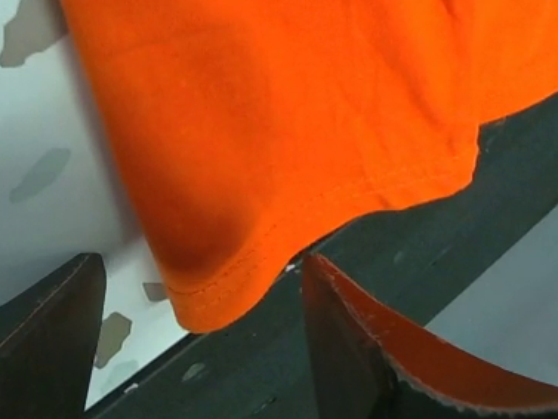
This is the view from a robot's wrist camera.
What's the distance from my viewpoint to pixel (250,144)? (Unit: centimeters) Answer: ~15.3 cm.
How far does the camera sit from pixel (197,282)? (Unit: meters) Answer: ~0.161 m.
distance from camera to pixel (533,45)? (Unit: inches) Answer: ~8.6 in.
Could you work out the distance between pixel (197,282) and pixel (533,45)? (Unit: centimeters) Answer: ~15.5 cm.
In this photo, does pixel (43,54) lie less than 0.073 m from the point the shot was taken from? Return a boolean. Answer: False
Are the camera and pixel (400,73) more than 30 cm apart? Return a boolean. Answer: False
